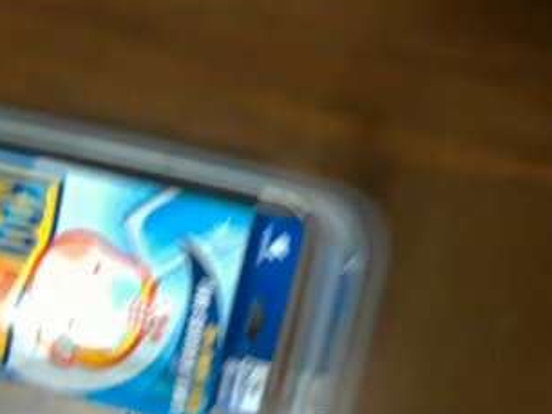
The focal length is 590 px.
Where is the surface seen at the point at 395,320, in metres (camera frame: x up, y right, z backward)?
(-0.055, 0.057, -0.285)

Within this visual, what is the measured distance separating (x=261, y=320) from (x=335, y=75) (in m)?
0.116

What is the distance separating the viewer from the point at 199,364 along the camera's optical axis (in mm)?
252

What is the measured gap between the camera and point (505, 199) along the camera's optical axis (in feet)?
0.922

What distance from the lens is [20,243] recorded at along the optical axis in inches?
9.62

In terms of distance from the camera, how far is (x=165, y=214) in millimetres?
246

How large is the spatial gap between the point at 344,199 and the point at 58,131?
0.455 feet

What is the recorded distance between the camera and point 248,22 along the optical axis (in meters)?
0.272

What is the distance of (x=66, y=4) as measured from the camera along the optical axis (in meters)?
0.269

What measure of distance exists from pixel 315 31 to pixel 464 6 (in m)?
0.066

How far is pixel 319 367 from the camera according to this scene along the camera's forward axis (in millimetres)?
286

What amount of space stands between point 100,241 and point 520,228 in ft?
0.627

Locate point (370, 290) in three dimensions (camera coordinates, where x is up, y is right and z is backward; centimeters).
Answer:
(-4.0, 4.4, -28.4)

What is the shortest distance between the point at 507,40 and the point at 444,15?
0.030 m

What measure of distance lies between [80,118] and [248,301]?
117 millimetres

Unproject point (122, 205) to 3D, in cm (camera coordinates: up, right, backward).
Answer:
(0.1, -6.5, -24.5)

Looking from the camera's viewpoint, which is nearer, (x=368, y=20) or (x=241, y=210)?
(x=241, y=210)

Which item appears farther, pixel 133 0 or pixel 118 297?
pixel 133 0

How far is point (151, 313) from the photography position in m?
0.250

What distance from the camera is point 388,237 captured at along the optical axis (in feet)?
0.924

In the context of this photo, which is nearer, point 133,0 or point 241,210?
point 241,210
